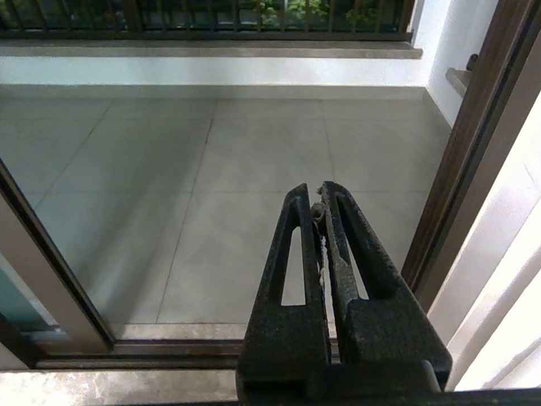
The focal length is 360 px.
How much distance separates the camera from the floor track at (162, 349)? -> about 0.99 m
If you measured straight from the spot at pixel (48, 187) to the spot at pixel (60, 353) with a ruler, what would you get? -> about 0.69 m
